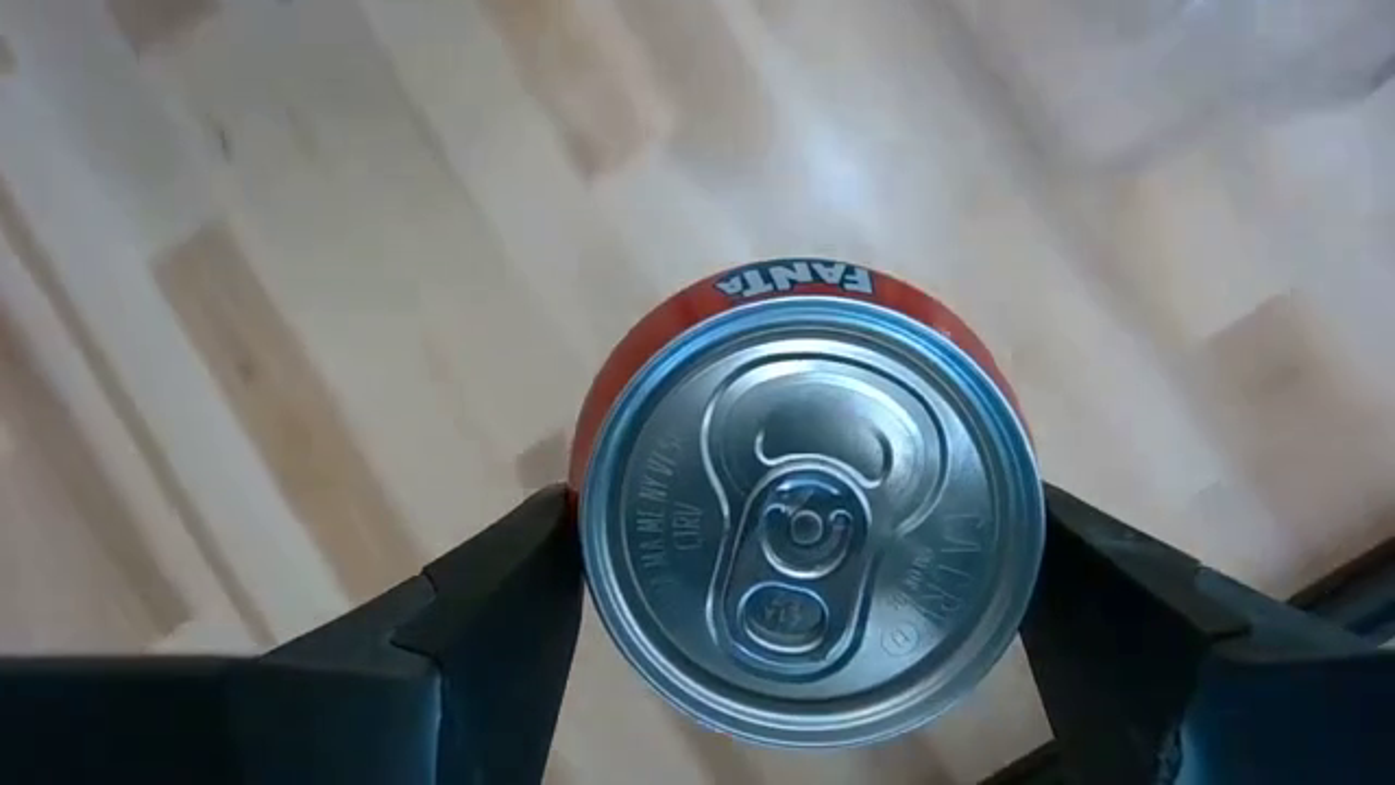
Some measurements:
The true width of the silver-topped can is fifty-four millimetres.
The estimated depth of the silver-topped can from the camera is eighty-three millimetres.
